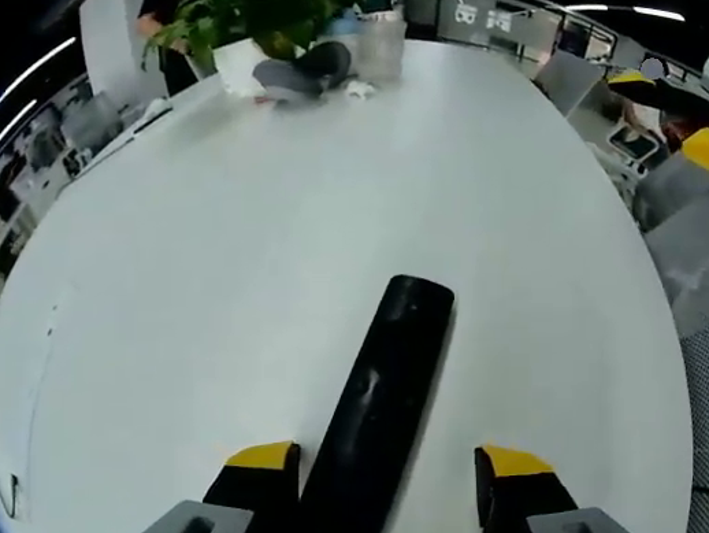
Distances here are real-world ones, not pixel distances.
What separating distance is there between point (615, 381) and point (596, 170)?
0.966 feet

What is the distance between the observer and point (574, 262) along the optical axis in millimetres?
174

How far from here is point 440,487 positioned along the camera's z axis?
9.9cm

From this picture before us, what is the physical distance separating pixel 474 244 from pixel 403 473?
0.15 meters

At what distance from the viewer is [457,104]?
37.1cm

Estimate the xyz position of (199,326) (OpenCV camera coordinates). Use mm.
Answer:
(-101, 35, 165)

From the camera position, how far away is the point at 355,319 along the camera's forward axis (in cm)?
16.0

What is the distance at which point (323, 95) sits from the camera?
1.354 ft

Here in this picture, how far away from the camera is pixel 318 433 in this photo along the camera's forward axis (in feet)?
0.40

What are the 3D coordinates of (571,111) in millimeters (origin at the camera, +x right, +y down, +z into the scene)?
(780, -629, 753)

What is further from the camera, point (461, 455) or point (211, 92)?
point (211, 92)

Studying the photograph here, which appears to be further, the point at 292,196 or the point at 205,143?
the point at 205,143

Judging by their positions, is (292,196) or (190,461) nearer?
(190,461)

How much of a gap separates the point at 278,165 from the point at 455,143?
0.611 ft

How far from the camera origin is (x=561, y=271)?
169 mm

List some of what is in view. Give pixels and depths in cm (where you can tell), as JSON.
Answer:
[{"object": "thin cable", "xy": [14, 496]}, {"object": "white table", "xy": [241, 251], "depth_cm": 20.1}, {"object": "potted plant", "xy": [275, 25]}, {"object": "long black remote control", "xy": [382, 415], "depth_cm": 11.3}]

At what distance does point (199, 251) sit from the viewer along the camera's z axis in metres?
0.21

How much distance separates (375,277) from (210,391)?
120 mm
